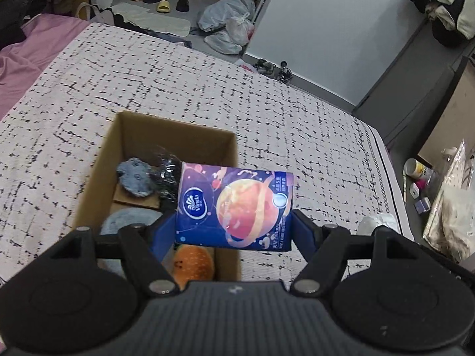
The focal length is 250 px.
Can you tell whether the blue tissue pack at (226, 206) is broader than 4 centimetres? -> yes
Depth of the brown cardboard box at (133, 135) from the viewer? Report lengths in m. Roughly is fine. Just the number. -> 0.30
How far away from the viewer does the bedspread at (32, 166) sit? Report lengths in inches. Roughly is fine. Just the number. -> 10
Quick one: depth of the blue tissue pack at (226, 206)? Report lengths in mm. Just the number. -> 140
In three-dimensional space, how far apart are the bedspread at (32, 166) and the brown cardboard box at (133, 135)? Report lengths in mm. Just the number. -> 161
